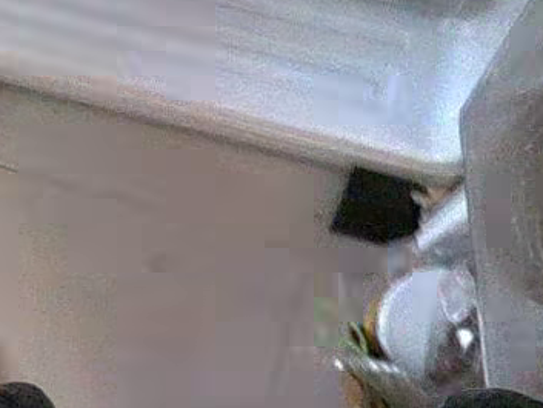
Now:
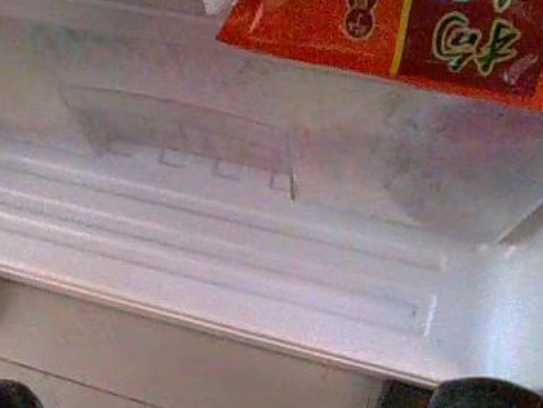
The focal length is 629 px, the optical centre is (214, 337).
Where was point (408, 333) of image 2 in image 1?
[370, 110]
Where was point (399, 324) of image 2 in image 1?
[361, 100]
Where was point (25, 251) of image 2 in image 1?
[4, 34]
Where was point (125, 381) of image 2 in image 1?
[103, 182]
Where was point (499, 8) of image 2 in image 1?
out of view
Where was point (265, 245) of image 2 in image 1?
[238, 24]
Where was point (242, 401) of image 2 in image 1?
[214, 200]
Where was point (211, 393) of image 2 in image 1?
[185, 193]
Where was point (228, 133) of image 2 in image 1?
out of view
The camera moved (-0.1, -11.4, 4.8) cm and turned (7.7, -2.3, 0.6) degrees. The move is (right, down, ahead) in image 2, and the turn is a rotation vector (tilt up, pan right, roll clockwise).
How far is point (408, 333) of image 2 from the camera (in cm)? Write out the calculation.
In image 1: (370, 110)
Lens distortion: small
With the camera's turn undone = (370, 110) rotated by (-7.7, 2.3, -0.6) degrees = (389, 198)
Disparity in y = 198 − 333 = -135 px
Pixels from centre = 198 − 337 = -139 px
Depth = (focal length × move down − pixels from centre × move ahead) ÷ disparity = (629 × (-11.4) − (-139) × 4.8) ÷ (-135) = (-7170.6 − (-667.2)) ÷ (-135) = -6503.4 ÷ (-135) = 48.2 cm
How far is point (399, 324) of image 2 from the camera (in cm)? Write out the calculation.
In image 1: (361, 100)
Lens distortion: small
With the camera's turn undone = (361, 100) rotated by (-7.7, 2.3, -0.6) degrees = (379, 189)
Disparity in y = 189 − 324 = -135 px
Pixels from centre = 189 − 337 = -148 px
Depth = (focal length × move down − pixels from centre × move ahead) ÷ disparity = (629 × (-11.4) − (-148) × 4.8) ÷ (-135) = (-7170.6 − (-710.4)) ÷ (-135) = -6460.2 ÷ (-135) = 47.9 cm
